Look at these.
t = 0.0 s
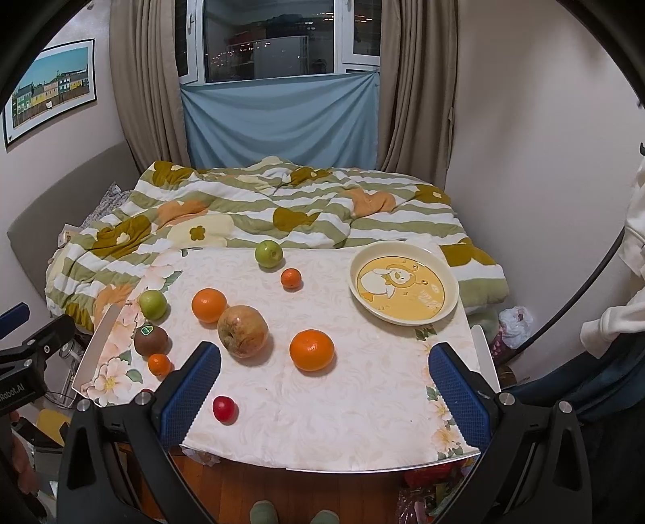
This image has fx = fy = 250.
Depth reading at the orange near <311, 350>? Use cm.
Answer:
30.4 cm
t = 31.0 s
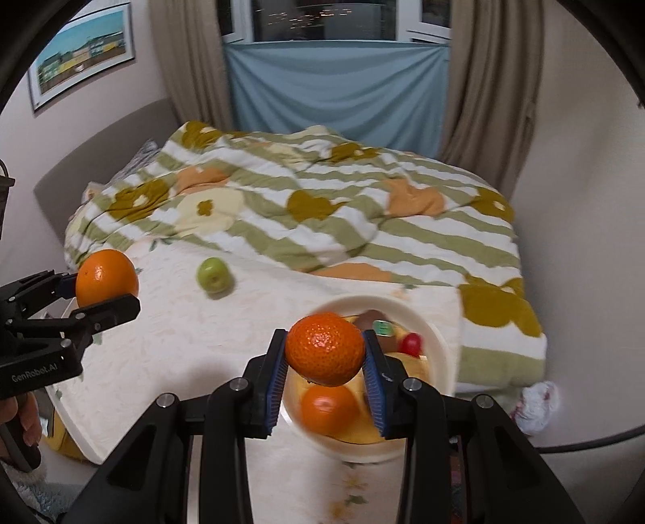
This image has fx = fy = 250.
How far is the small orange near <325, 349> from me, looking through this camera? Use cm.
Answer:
10.2 cm
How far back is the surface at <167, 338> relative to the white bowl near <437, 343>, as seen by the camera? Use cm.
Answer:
4.4 cm
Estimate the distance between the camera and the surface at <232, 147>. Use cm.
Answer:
88.4 cm
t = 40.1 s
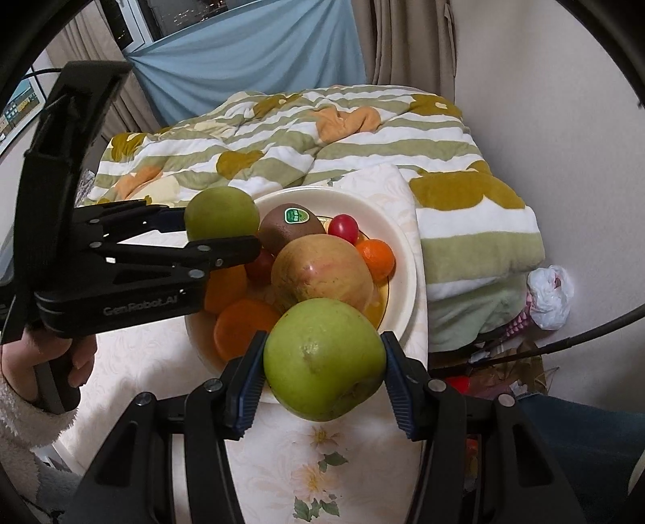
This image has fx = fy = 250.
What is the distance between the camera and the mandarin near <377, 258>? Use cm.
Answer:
18.6 cm
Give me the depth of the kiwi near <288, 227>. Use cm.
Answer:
20.4 cm
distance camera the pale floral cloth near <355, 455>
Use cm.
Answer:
14.8 cm
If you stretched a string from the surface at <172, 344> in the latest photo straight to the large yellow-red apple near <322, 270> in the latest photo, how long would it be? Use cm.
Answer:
19.3 cm
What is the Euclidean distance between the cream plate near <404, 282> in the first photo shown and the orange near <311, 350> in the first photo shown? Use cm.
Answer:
22.5 cm
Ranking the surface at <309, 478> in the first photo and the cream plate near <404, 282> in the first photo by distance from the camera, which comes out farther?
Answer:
the surface at <309, 478> in the first photo
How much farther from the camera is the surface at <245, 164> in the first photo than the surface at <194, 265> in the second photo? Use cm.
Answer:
116.2 cm
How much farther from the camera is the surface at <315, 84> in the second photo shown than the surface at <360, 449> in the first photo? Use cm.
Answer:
86.7 cm
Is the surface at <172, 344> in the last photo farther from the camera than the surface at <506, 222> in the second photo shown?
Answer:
no
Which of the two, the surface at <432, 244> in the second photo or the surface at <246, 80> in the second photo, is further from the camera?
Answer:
the surface at <246, 80> in the second photo
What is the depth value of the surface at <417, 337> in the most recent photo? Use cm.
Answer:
17.5 cm
